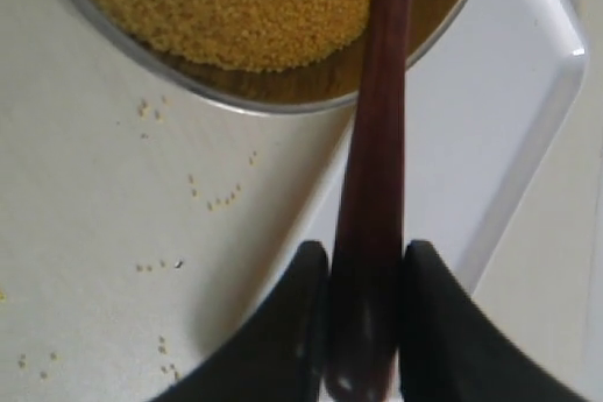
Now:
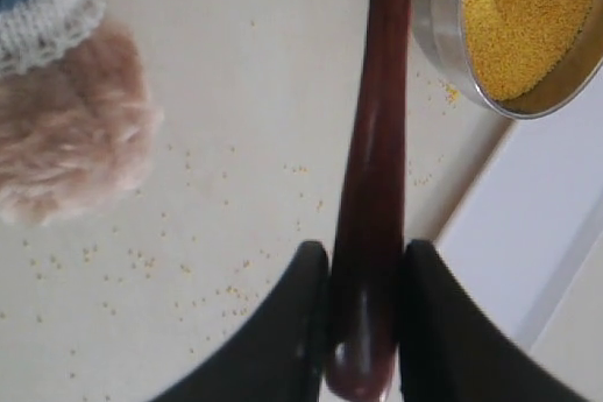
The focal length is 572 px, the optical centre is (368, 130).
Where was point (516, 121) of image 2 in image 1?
hidden
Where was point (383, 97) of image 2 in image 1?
moved
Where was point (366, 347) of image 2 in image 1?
moved
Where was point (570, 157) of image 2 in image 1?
[476, 107]
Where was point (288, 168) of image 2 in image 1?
out of view
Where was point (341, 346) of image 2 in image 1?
moved
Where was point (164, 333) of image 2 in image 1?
out of view
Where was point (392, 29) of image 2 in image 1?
moved
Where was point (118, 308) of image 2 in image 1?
out of view
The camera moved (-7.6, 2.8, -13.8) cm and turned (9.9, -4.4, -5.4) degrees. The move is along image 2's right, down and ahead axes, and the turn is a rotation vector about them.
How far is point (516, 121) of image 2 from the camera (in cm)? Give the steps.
In image 1: hidden, so can't triangulate
Estimated depth: about 38.4 cm
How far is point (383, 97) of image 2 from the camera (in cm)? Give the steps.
In image 1: it moved, so can't triangulate
Estimated depth: about 10.5 cm
